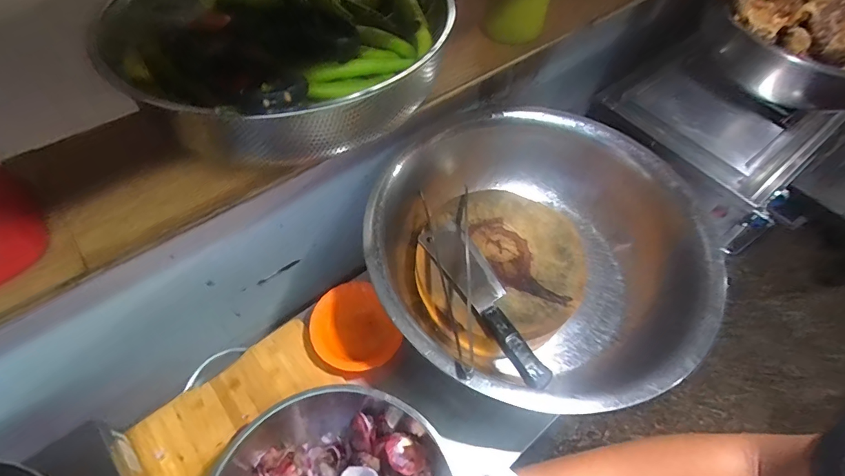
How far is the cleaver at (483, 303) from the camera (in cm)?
68.7
